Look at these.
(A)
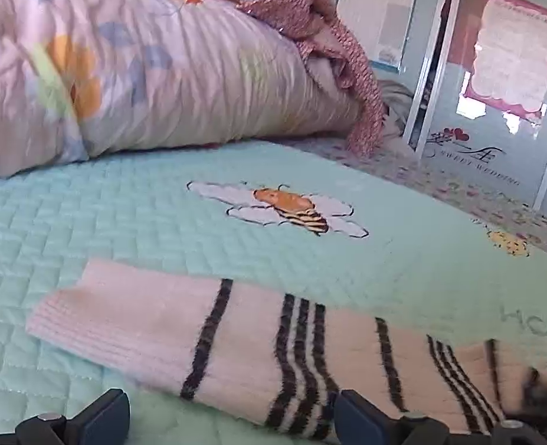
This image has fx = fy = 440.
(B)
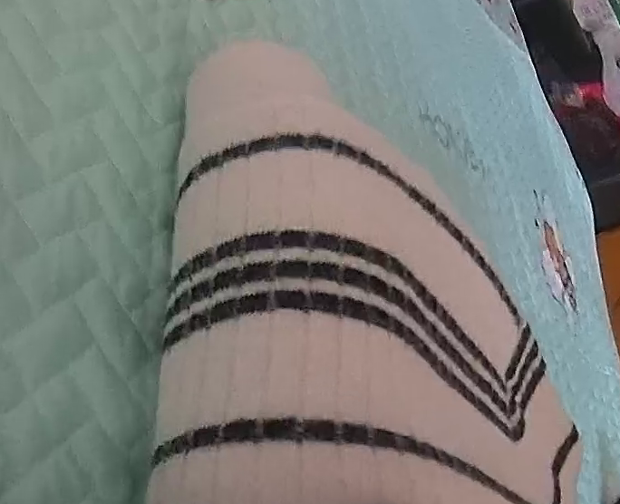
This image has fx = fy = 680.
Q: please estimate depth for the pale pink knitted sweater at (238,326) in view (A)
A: 21.4 centimetres.
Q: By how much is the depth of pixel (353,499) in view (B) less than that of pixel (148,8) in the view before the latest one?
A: 36.0 centimetres.
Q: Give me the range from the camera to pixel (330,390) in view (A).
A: 17.6 centimetres.
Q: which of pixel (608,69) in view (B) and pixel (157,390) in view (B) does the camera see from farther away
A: Pixel (608,69) in view (B).
